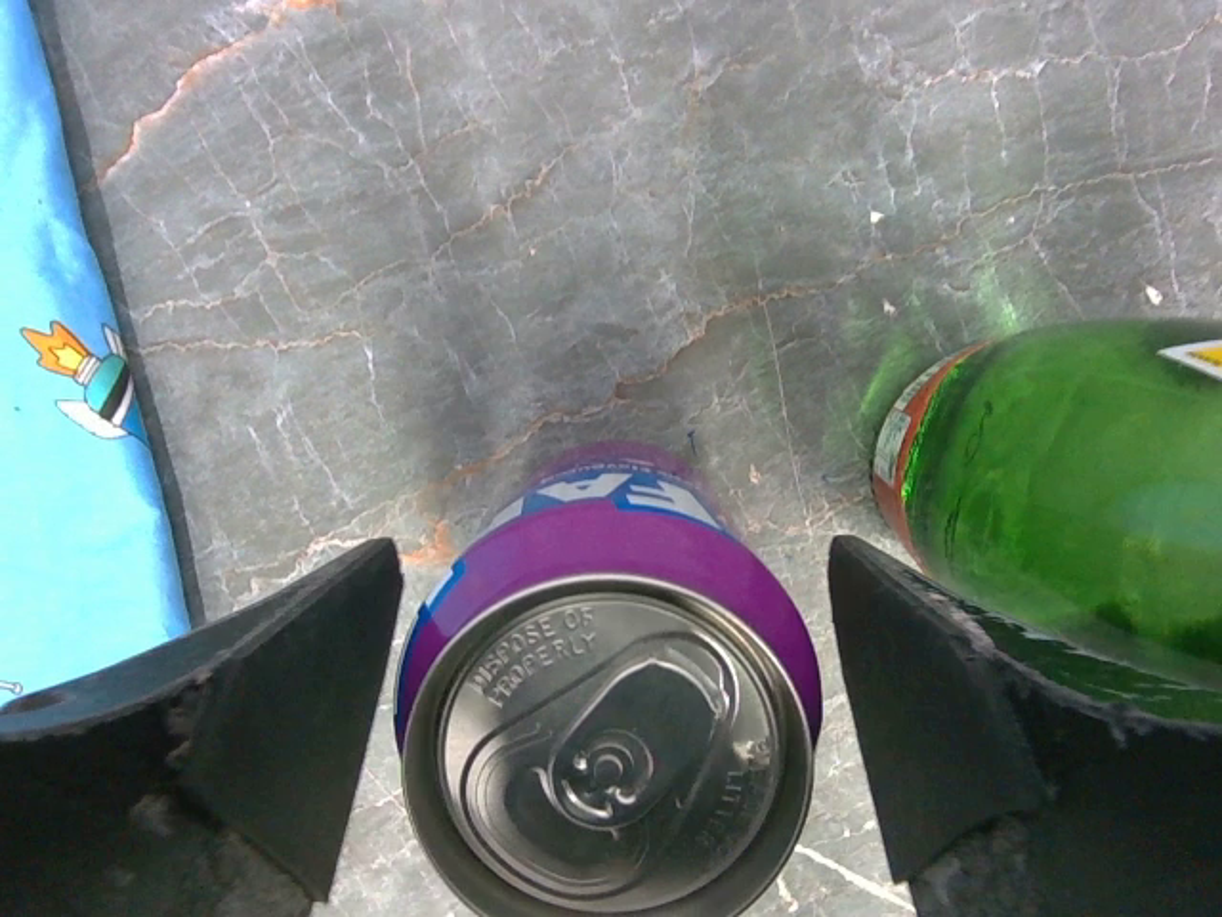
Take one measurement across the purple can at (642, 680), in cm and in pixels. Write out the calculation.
True span: about 5.8 cm
Opposite edges: (398, 680), (820, 680)
Span in pixels = 820 - 398 = 422 px
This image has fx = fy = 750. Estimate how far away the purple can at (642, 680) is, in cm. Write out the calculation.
Depth = focal length * true span / span in pixels = 750 * 5.8 / 422 = 10.3 cm
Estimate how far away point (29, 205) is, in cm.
18.4
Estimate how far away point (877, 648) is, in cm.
12.0
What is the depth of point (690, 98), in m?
0.193
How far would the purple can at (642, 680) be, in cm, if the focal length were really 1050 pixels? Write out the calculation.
Depth = focal length * true span / span in pixels = 1050 * 5.8 / 422 = 14.4 cm
